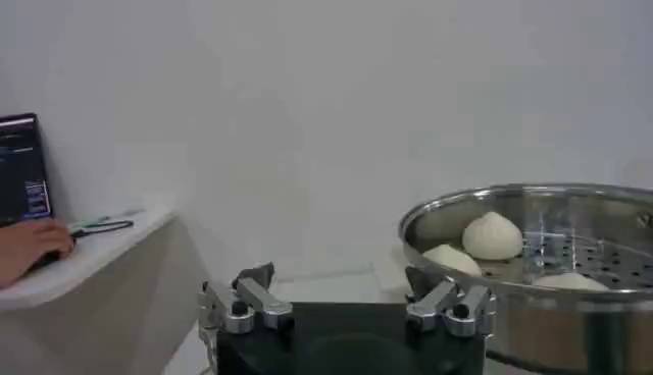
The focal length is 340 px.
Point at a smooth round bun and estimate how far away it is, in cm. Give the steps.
Location: (493, 238)
Endpoints: (492, 212), (492, 259)
Apparent size = 259 − 212 = 47 px
Actual size ≈ 6.2 cm
Distance = focal length × actual size ÷ apparent size = 340 × 6.2 ÷ 47 = 44.9 cm
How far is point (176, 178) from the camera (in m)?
0.77
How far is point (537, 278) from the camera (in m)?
0.38
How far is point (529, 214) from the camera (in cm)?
47.5
